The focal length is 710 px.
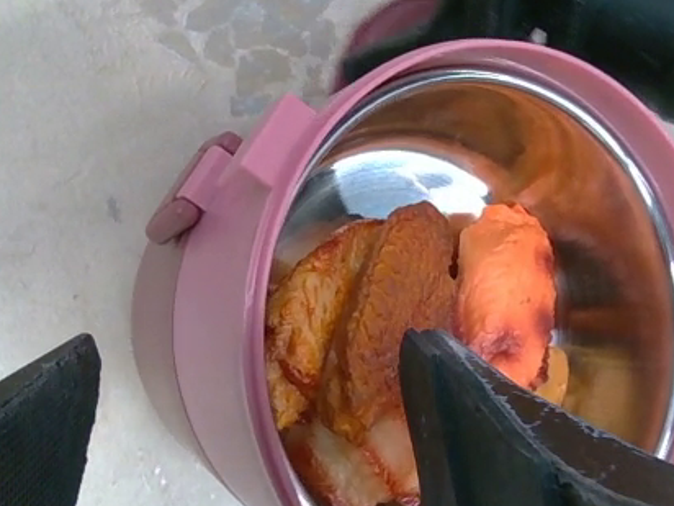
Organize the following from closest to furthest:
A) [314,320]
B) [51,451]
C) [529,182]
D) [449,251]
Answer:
[51,451] < [314,320] < [449,251] < [529,182]

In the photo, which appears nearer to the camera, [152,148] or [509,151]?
[509,151]

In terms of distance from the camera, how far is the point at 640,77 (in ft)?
0.795

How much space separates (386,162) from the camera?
21.3cm

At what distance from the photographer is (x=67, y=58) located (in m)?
0.284

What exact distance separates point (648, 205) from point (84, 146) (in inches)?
8.33

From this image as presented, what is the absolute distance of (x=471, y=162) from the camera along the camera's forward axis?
0.226 m

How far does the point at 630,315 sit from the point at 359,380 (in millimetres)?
94

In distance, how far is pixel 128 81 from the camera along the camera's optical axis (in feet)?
0.966

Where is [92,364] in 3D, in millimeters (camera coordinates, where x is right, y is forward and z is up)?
(-47, 134, -21)

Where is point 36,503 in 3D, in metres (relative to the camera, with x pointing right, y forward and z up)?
(-0.044, 0.103, -0.037)

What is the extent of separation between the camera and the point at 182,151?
0.993ft

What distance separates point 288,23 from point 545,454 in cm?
28.0

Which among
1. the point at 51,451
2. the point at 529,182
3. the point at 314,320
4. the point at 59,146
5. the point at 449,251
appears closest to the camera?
the point at 51,451

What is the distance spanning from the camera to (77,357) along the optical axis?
0.122m

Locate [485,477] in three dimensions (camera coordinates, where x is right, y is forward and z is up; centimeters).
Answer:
(2.0, 9.9, -3.0)

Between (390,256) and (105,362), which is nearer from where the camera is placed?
(390,256)

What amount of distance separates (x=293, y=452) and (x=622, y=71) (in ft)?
0.551

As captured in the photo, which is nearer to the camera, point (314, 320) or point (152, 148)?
point (314, 320)

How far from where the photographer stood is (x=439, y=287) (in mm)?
201

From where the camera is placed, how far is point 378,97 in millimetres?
177

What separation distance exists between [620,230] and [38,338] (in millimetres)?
215
